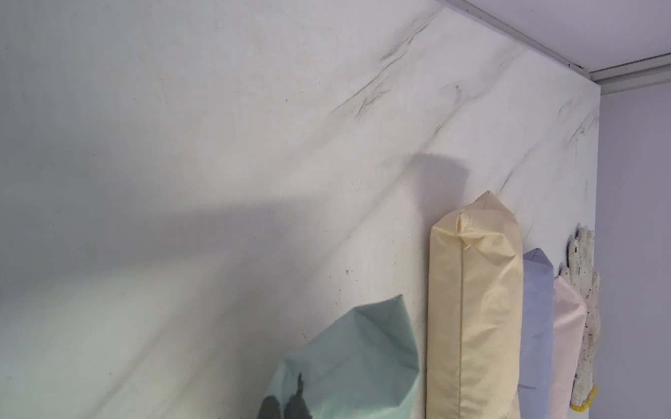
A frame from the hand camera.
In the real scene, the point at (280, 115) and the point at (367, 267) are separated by 9.4 centimetres, point to point.
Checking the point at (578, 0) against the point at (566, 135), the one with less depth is the point at (578, 0).
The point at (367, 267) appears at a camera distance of 19.6 centimetres.
